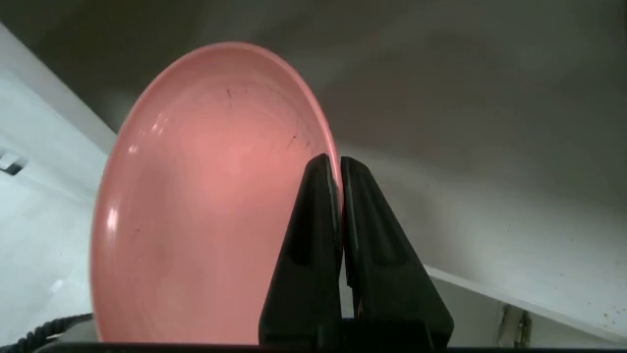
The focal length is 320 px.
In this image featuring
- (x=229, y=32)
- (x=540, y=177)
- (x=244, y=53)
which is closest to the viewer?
(x=244, y=53)

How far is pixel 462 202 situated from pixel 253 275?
149mm

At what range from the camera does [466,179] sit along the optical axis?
9.13 inches

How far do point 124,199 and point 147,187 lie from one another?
1.7 cm

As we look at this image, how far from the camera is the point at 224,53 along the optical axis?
164 mm

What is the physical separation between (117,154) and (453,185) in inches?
9.01

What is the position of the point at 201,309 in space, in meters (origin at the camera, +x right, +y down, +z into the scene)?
(-0.063, 0.076, 0.183)

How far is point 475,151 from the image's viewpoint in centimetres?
24.4

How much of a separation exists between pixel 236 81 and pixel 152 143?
0.255ft

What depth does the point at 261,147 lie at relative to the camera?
0.172 m

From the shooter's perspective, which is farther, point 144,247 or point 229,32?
point 229,32

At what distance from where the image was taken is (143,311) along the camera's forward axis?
0.194 m

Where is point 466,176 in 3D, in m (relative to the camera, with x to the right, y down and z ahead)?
(0.111, 0.000, 0.233)

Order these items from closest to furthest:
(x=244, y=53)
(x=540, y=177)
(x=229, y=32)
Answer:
(x=244, y=53), (x=540, y=177), (x=229, y=32)

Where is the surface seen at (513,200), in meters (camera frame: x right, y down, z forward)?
(0.134, 0.016, 0.215)

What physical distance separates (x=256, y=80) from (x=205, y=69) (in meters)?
0.034

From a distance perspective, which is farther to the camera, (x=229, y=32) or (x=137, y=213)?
(x=229, y=32)

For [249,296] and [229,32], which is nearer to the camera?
[249,296]

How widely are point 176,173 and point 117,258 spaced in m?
0.066

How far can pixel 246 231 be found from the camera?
0.178 metres

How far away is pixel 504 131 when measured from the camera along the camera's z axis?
0.818ft

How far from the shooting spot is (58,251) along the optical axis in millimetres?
807

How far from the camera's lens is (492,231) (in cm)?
20.7
